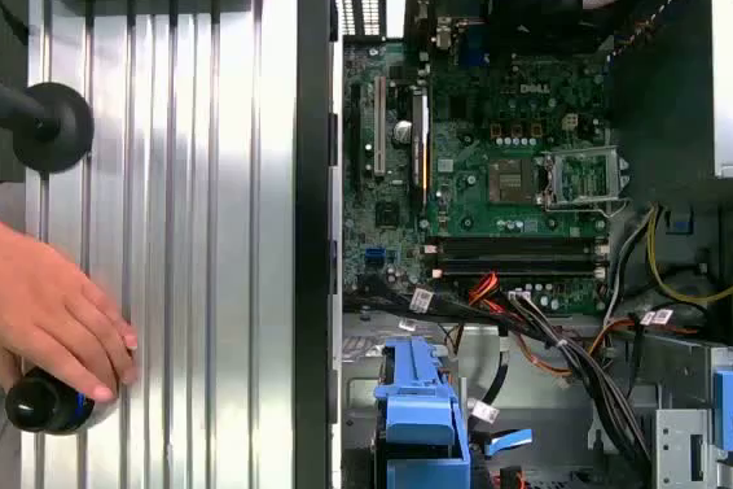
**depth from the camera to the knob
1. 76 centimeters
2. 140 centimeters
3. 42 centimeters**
3

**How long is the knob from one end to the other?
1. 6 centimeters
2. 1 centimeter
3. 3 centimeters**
1

